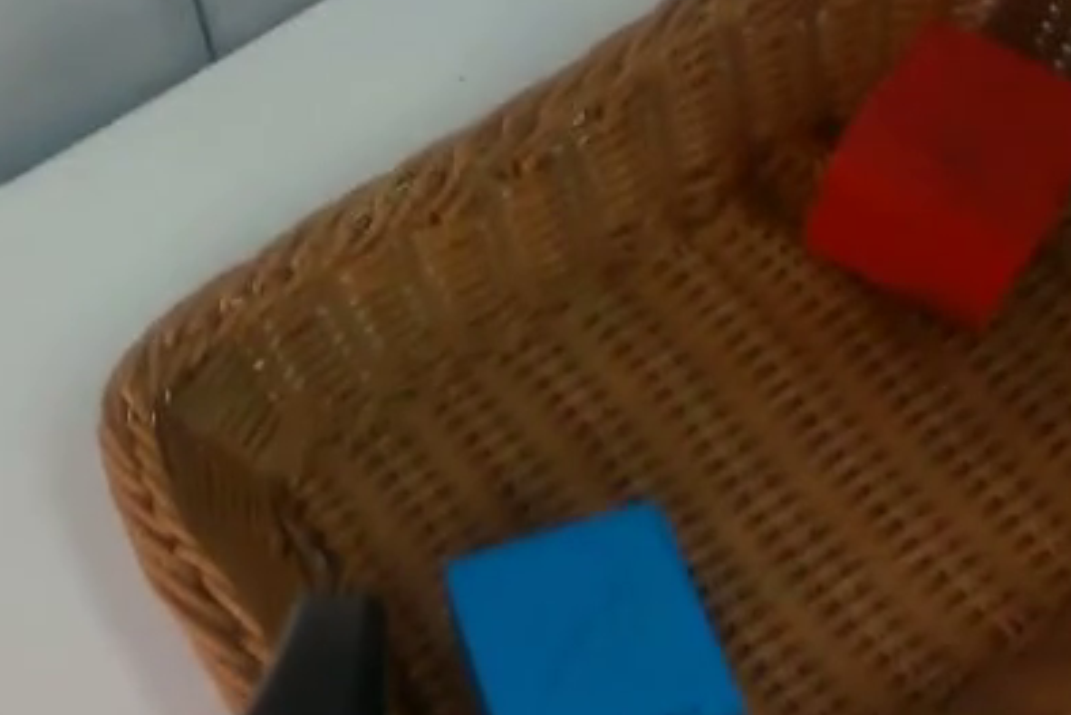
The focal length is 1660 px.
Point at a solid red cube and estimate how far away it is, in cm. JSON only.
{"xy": [955, 169], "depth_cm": 39.0}
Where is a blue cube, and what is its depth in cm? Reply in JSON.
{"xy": [610, 694], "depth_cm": 34.5}
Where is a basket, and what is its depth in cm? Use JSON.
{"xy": [566, 319], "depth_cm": 44.0}
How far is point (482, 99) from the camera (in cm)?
48.4
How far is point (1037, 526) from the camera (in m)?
0.403
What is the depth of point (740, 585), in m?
0.404
